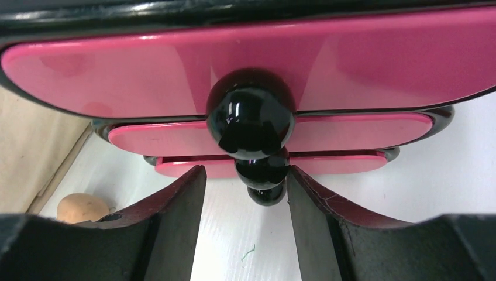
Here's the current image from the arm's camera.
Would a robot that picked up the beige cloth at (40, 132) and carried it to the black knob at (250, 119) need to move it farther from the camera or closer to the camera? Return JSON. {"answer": "closer"}
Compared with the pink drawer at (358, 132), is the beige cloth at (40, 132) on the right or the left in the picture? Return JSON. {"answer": "left"}
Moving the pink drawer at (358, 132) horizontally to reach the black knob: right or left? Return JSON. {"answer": "left"}
